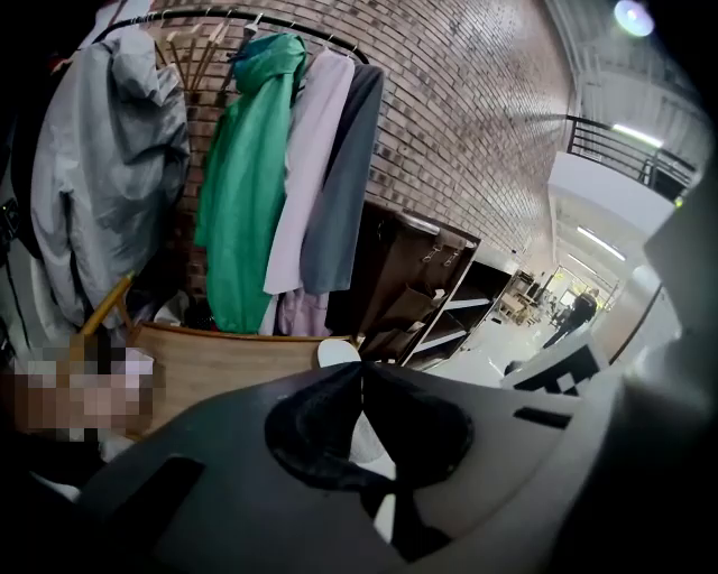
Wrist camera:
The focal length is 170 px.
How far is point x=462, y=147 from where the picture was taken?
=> Approx. 795 mm.
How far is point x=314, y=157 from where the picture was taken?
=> Approx. 261 mm.
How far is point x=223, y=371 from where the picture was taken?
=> Approx. 302 mm.
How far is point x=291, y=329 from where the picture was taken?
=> Approx. 548 mm.
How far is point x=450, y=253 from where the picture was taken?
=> Approx. 482 mm.
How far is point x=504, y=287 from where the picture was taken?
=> Approx. 960 mm.
